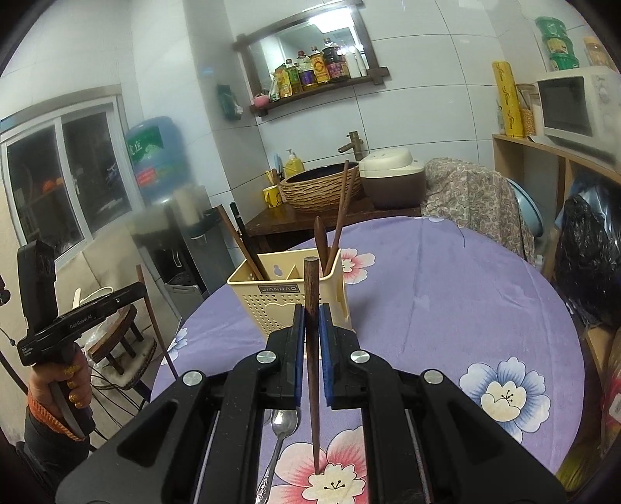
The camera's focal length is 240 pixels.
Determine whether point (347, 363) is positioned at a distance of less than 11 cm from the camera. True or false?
True
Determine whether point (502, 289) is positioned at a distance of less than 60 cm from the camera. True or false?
True
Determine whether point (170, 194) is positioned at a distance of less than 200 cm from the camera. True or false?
True
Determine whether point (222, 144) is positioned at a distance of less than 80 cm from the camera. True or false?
False
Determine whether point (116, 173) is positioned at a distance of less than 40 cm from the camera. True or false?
False
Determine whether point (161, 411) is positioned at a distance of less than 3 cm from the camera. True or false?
False
